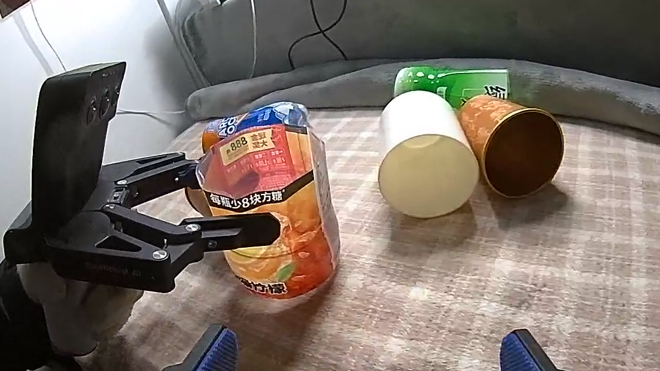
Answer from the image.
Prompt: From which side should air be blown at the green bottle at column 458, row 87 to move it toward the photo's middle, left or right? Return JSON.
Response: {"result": "right"}

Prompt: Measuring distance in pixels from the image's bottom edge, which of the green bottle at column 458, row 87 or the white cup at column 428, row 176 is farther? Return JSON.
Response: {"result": "the green bottle"}

